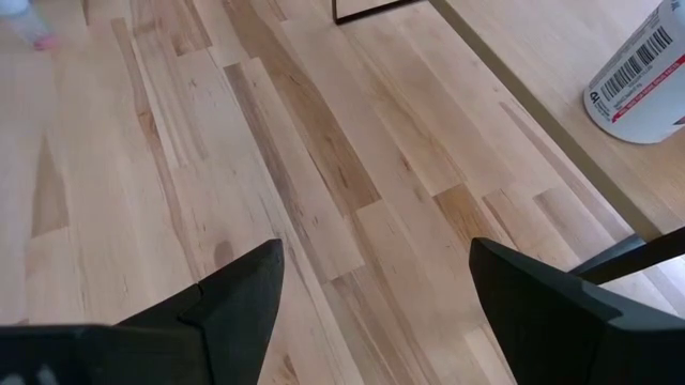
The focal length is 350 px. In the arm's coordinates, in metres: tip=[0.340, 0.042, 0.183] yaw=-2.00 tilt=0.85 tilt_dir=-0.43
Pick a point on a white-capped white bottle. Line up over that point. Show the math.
White-capped white bottle: at (634, 97)
Going straight down, the gripper lands at: (362, 328)
Offset right in the picture ≈ 0.131 m
Offset up in the picture ≈ 0.087 m
Picture right, in the arm's axes = (cos(yaw), sin(yaw)) = (cos(-2.00), sin(-2.00)) = (-0.416, -0.909)
Picture up, in the arm's axes = (-sin(yaw), cos(yaw)) = (0.909, -0.416)
Move = offset right × picture right + offset up × picture up = 0.131 × (-0.416, -0.909) + 0.087 × (0.909, -0.416) = (0.025, -0.155) m
Target = tip + move = (0.340, 0.042) + (0.025, -0.155) = (0.365, -0.113) m
Distance to move = √(0.025² + (-0.155)²) = 0.157 m
Lined up before the move (within 0.02 m)? 0.157 ≥ 0.02, so no
